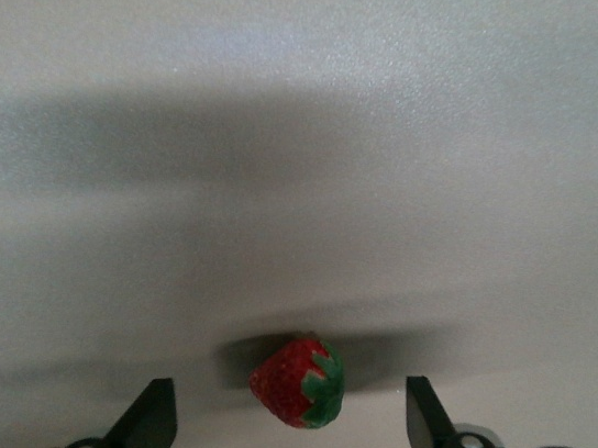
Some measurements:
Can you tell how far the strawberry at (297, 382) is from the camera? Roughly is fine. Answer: roughly 15 cm
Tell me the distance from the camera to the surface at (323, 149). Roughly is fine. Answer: roughly 14 cm
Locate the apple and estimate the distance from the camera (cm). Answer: no apple visible
